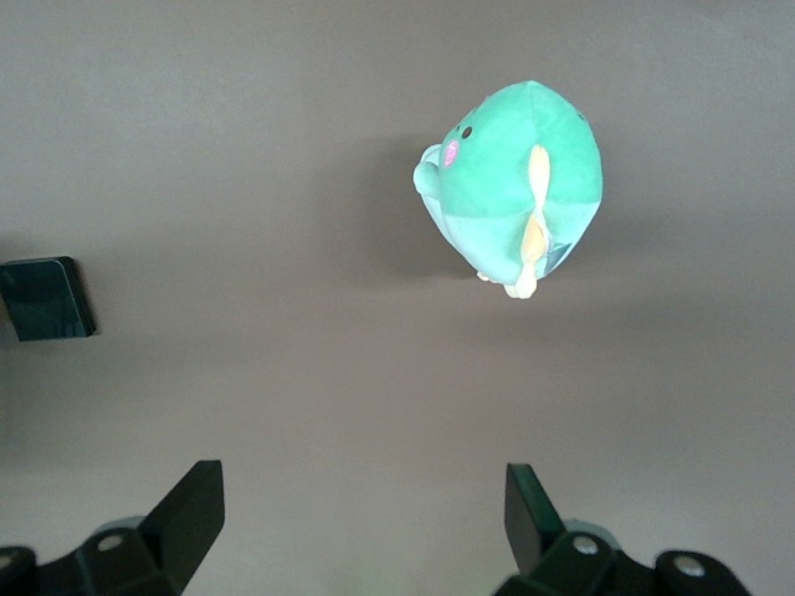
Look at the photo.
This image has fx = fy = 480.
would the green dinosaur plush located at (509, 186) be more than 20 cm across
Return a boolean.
false

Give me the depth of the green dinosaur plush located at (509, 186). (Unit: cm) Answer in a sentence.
Seen from the camera, the green dinosaur plush located at (509, 186) lies at a depth of 27.9 cm.

